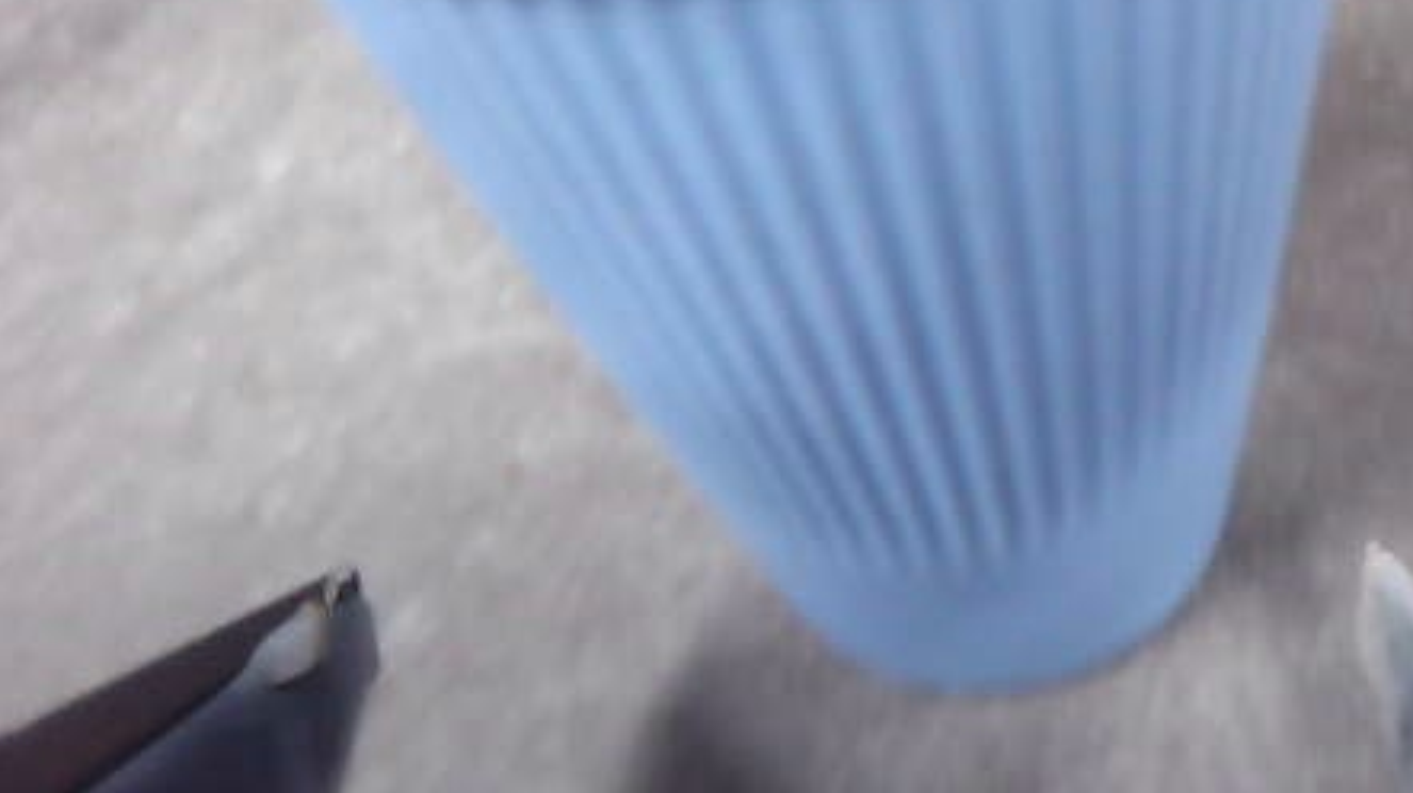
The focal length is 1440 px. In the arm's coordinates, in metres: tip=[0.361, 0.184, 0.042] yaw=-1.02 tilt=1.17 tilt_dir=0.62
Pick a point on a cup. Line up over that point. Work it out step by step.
Cup: at (858, 180)
Where the gripper would land: (881, 609)
Offset right in the image ≈ 0.008 m
Offset up in the image ≈ -0.011 m (measured in the arm's xy plane; from this camera angle, the point appears above the landing spot)
Image right, in the arm's axes = (cos(yaw), sin(yaw)) = (cos(-1.02), sin(-1.02)) = (0.523, -0.852)
Image up, in the arm's axes = (-sin(yaw), cos(yaw)) = (0.852, 0.523)
Move = offset right × image right + offset up × image up = 0.008 × (0.523, -0.852) + (-0.011) × (0.852, 0.523) = (-0.005, -0.013) m
Goal = tip + move = (0.361, 0.184) + (-0.005, -0.013) = (0.356, 0.171) m
Distance to move = √((-0.005)² + (-0.013)²) = 0.014 m
Already lined up (within 0.02 m)? 0.014 < 0.02, so yes
